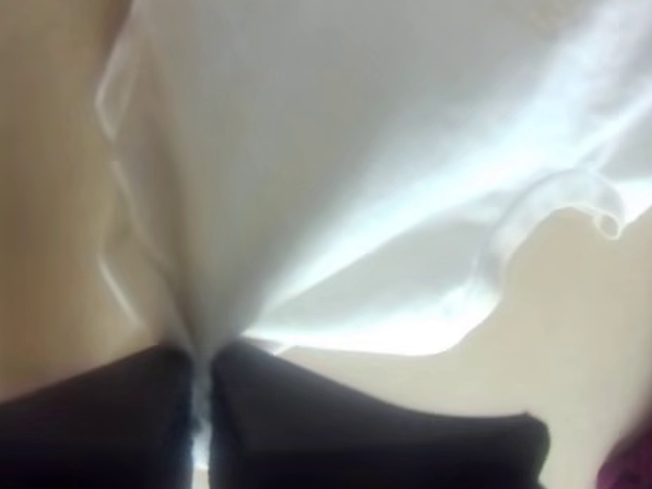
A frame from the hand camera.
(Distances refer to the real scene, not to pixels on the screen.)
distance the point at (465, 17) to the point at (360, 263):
14 cm
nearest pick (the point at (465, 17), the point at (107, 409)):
The point at (107, 409)
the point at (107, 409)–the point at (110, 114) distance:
20 cm
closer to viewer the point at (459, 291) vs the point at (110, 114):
The point at (110, 114)
